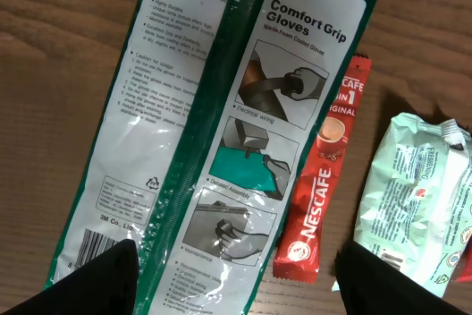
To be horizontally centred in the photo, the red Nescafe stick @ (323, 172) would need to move left.
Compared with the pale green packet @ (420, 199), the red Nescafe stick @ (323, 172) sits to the left in the photo.
